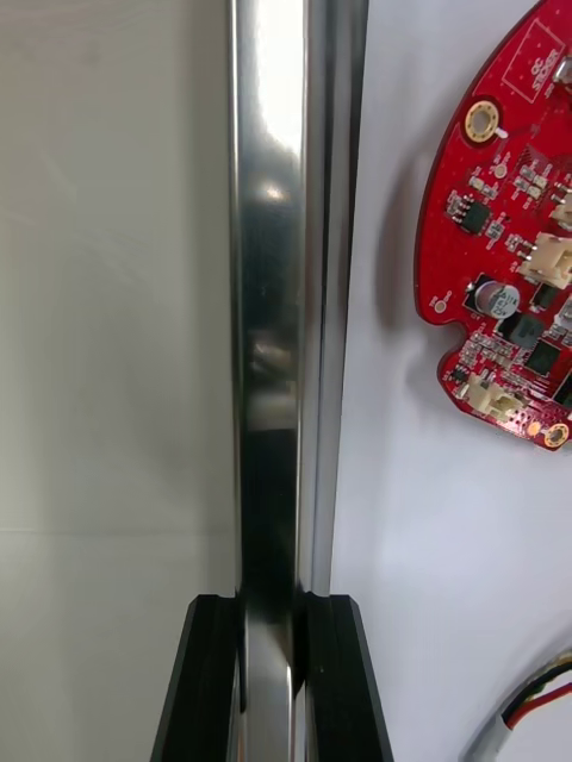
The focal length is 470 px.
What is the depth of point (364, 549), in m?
0.13
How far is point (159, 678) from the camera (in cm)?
14.1
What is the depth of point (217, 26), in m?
0.09
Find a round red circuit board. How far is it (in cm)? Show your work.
Location: (513, 274)
Opposite edges: (493, 52), (493, 425)
Size in pixels = 425 - 52 = 373 px
True size ≈ 7.5 cm
Depth = focal length * true size / size in pixels = 470 * 7.5 / 373 = 9.5 cm
